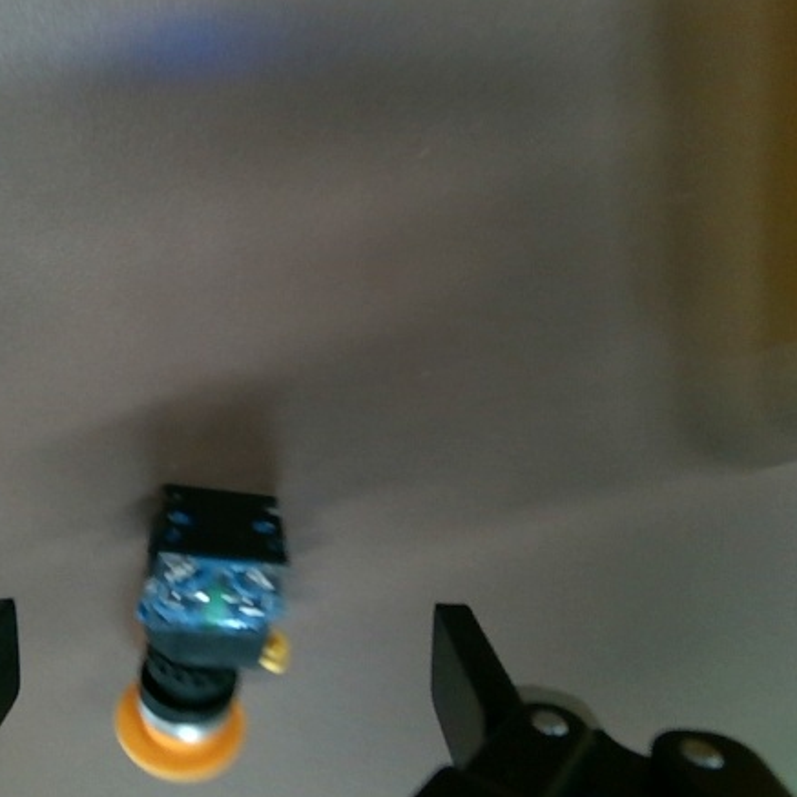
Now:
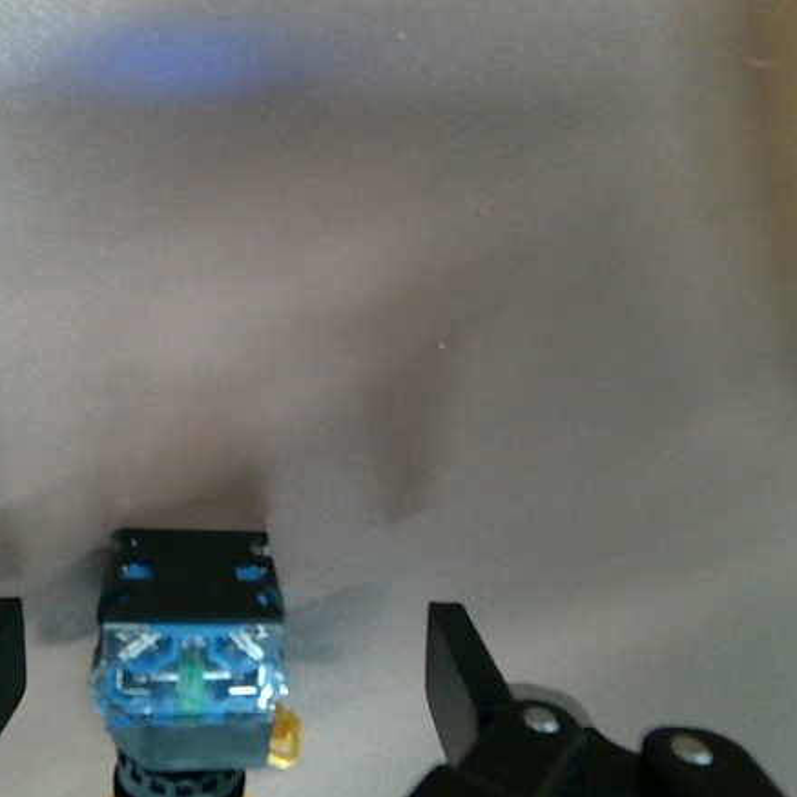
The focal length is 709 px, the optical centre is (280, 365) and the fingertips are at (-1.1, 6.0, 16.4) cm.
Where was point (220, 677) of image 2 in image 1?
[238, 601]
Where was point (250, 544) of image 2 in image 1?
[264, 505]
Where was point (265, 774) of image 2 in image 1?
[258, 676]
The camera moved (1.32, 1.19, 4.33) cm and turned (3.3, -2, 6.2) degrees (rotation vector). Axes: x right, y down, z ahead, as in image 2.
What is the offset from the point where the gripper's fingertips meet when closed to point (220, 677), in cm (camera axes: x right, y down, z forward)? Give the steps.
Same point in image 1: (238, 601)
Lens distortion: small
Without the rotation = (238, 601) rotated by (-3.3, 2, -6.2) degrees = (291, 649)
Shift in x = 291 - 220 = 71 px
Pixels from centre = 291 - 280 = 11 px
Depth = (focal length * move right - pixels from centre * move ahead) / shift = (709 * 1.32 - 11 * 4.33) / 71 = (935.88 - 47.63) / 71 = 888.25 / 71 = 12.5 cm
Right of the camera = (x - centre x) * depth / focal length = (220 - 280) * 12.5 / 709 = -1.1 cm
Down from the camera = (y - centre y) * depth / focal length = (677 - 365) * 12.5 / 709 = 5.5 cm
From the fingertips = (right, down, depth) - fingertips = (-1.1, 5.5, 12.5) - (-1.1, 6.0, 16.4) = (0.0, -0.5, -3.9) cm
Would the fingertips close on that exact spot? maybe
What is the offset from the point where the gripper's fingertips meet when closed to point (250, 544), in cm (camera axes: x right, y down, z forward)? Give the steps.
Same point in image 1: (264, 505)
Lens distortion: small
Without the rotation = (264, 505) rotated by (-3.3, 2, -6.2) degrees = (306, 548)
Shift in x = 306 - 250 = 56 px
Pixels from centre = 306 - 280 = 26 px
Depth = (focal length * move right - pixels from centre * move ahead) / shift = (709 * 1.32 - 26 * 4.33) / 56 = (935.88 - 112.58) / 56 = 823.3 / 56 = 14.7 cm
Right of the camera = (x - centre x) * depth / focal length = (250 - 280) * 14.7 / 709 = -0.6 cm
Down from the camera = (y - centre y) * depth / focal length = (544 - 365) * 14.7 / 709 = 3.7 cm
From the fingertips = (right, down, depth) - fingertips = (-0.6, 3.7, 14.7) - (-1.1, 6.0, 16.4) = (0.5, -2.3, -1.7) cm
Would the fingertips close on that exact spot? no
